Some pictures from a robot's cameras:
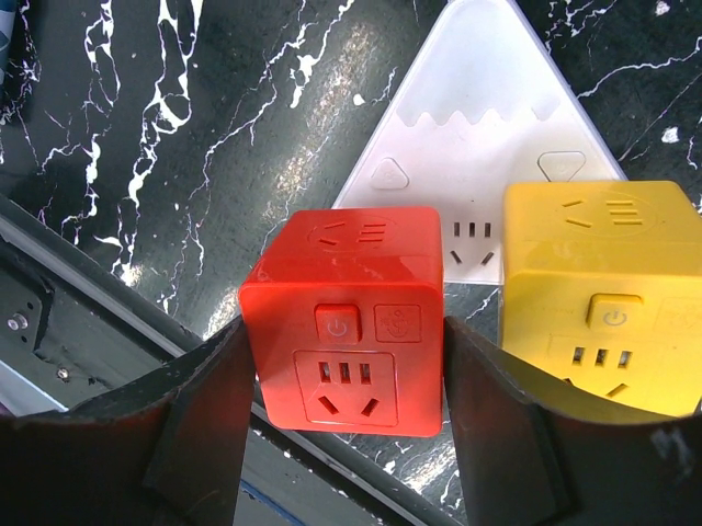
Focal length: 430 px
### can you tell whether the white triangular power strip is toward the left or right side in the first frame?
right

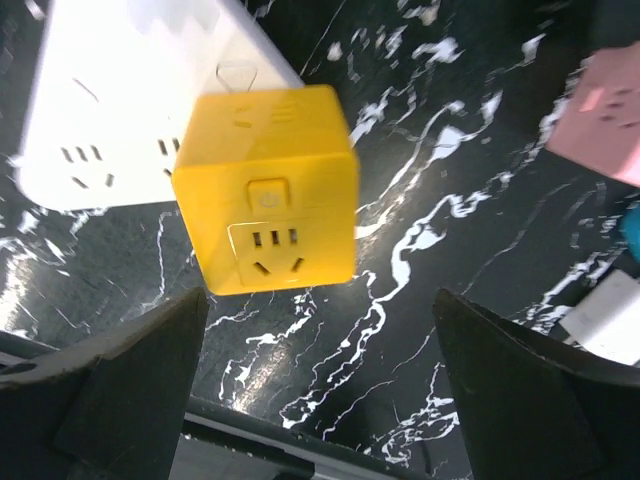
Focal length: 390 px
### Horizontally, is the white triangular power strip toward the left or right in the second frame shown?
left

